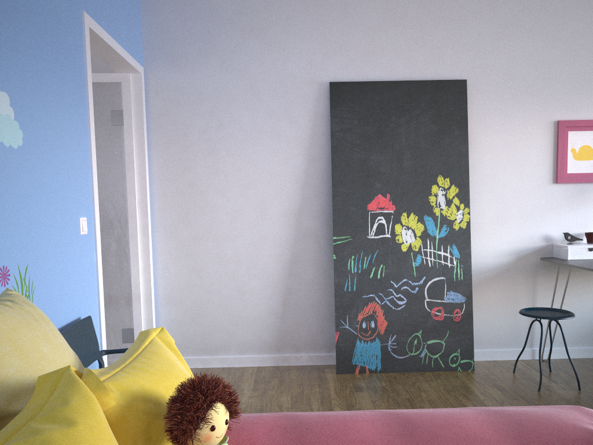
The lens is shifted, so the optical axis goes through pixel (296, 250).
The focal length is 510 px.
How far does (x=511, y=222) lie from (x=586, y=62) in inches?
48.2

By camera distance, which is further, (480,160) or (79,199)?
(480,160)

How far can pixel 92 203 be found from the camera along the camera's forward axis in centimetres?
257

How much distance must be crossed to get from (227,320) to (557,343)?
7.99 feet

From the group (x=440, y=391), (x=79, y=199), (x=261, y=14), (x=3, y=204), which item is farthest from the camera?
(x=261, y=14)

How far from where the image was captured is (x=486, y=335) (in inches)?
148

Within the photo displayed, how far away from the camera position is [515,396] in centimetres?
306

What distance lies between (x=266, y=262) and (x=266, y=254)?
0.06 meters

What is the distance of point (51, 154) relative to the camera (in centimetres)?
214

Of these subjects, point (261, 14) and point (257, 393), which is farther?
point (261, 14)

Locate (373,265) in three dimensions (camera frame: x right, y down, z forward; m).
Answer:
(0.53, 0.10, 3.54)

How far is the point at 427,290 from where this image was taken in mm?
3548

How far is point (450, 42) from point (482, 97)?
0.44 meters

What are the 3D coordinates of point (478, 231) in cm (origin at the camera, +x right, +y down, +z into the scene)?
(131, -14, 369)

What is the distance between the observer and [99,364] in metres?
2.40

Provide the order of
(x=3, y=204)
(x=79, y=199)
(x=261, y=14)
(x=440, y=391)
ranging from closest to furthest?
1. (x=3, y=204)
2. (x=79, y=199)
3. (x=440, y=391)
4. (x=261, y=14)

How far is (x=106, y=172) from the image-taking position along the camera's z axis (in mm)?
3496

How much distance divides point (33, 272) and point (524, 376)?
9.83 feet

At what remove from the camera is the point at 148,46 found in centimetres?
355

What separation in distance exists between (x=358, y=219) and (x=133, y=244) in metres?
1.57

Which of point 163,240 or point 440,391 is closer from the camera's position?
point 440,391

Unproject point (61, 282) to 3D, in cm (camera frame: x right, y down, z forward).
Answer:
(-101, 14, 220)

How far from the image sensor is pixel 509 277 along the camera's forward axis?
3726 millimetres
